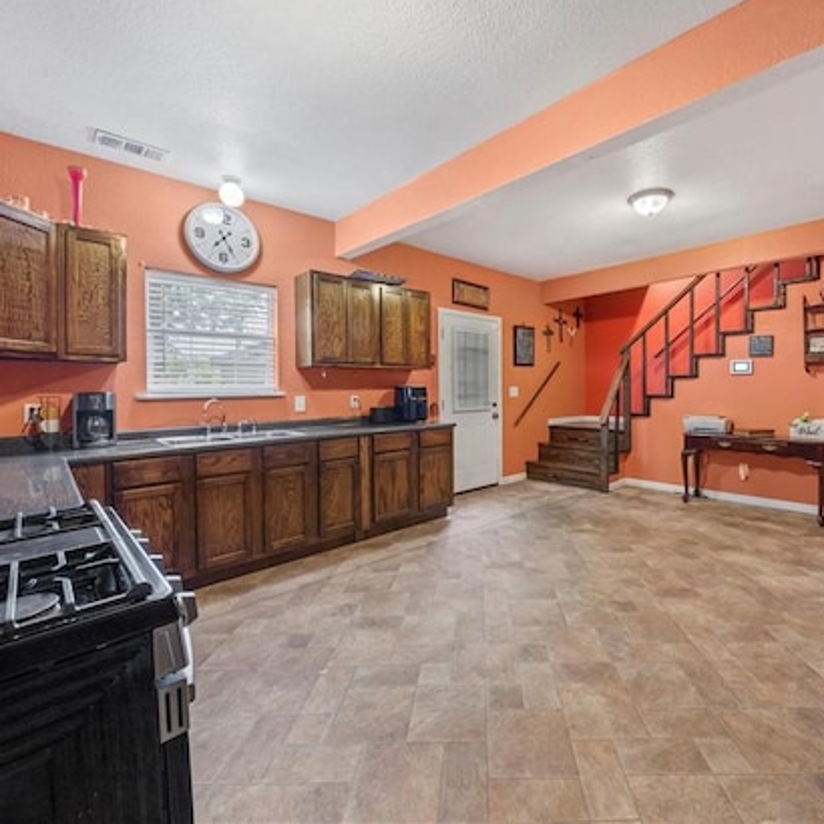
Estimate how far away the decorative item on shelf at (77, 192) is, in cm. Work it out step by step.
Edge pixels: (76, 165), (76, 226)
True size: about 36.7 cm
Size in pixels = 226 - 165 = 61 px
Focal length: about 480 px
Distance from the camera = focal length * true size / size in pixels = 480 * 36.7 / 61 = 288.8 cm
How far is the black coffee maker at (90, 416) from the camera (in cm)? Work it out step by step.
Edge pixels: (93, 391), (93, 445)
True size: about 32.7 cm
Size in pixels = 445 - 391 = 54 px
Distance from the camera = focal length * true size / size in pixels = 480 * 32.7 / 54 = 290.7 cm
